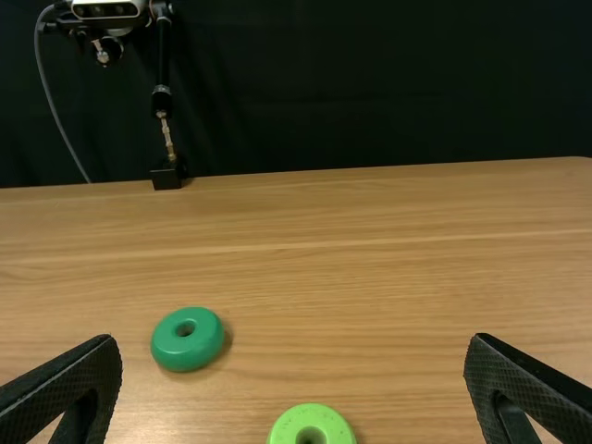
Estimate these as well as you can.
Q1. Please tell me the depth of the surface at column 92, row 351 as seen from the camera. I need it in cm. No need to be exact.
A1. 8

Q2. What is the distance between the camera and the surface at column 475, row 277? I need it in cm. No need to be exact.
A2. 35

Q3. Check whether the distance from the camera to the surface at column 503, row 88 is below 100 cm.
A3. yes

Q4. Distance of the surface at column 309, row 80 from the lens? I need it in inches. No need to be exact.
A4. 26

